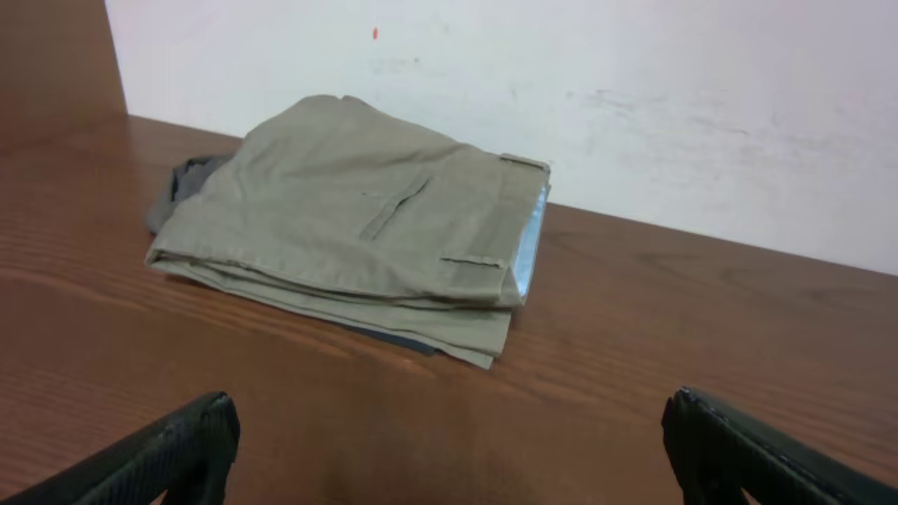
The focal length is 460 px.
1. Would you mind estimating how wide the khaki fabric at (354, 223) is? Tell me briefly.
Looks like 26.1 centimetres.
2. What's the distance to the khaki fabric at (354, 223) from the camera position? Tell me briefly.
Looks like 36.4 centimetres.
